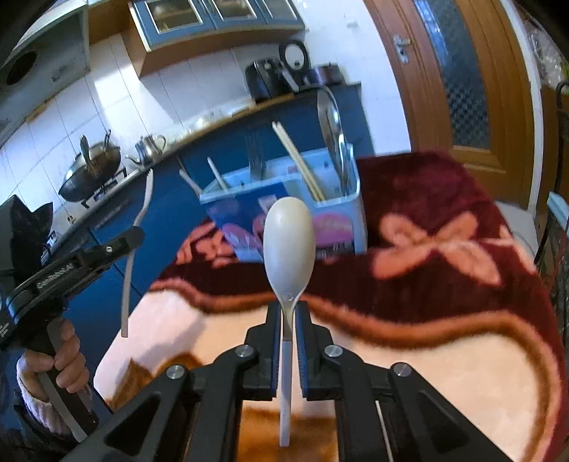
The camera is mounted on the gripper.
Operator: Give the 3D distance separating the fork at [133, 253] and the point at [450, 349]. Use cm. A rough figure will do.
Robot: ~28 cm
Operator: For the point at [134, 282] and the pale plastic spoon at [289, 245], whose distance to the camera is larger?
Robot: That would be the point at [134, 282].
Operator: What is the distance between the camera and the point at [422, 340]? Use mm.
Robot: 137 mm or so.
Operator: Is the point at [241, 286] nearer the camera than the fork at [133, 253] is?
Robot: no
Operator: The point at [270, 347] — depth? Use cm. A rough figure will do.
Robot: Looks like 8 cm.
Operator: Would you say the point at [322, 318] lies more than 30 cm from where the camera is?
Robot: no
